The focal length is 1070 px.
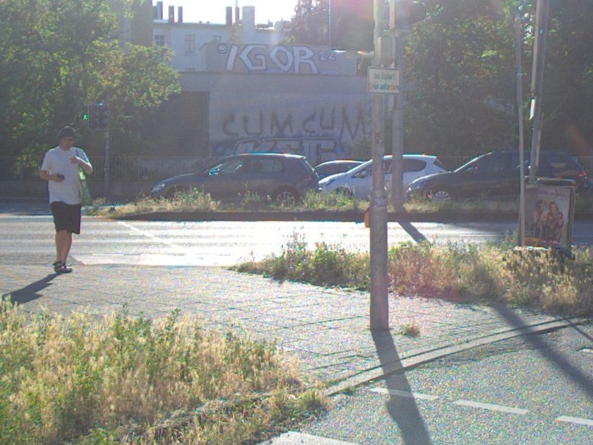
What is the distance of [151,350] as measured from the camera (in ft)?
22.1

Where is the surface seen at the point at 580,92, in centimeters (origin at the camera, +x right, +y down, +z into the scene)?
(1326, -578, 4878)

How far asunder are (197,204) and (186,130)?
1215 inches

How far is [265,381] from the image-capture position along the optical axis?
277 inches

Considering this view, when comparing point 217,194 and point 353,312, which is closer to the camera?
point 353,312

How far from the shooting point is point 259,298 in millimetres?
11371

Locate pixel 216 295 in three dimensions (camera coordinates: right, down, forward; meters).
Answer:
(-0.86, 0.74, 11.80)

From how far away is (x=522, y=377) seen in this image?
24.6 feet

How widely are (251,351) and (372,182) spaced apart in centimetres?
2217

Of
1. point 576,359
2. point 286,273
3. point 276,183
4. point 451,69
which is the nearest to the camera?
point 576,359

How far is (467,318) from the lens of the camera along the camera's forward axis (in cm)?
997

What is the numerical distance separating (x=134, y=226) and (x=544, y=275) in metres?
11.5

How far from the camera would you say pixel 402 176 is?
29.5 metres

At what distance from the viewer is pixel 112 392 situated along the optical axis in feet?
19.7

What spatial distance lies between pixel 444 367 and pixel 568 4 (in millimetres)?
45845

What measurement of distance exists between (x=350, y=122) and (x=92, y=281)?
38.4 metres

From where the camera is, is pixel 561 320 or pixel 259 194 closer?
pixel 561 320

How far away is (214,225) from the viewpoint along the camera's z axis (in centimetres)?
2150

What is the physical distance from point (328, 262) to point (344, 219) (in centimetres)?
931

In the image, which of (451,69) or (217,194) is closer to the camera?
(217,194)

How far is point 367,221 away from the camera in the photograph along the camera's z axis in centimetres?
2228

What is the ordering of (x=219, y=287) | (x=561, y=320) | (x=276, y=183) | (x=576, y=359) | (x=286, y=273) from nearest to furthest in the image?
(x=576, y=359) < (x=561, y=320) < (x=219, y=287) < (x=286, y=273) < (x=276, y=183)

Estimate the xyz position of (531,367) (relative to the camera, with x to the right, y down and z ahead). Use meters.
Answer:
(1.73, 1.02, 7.83)
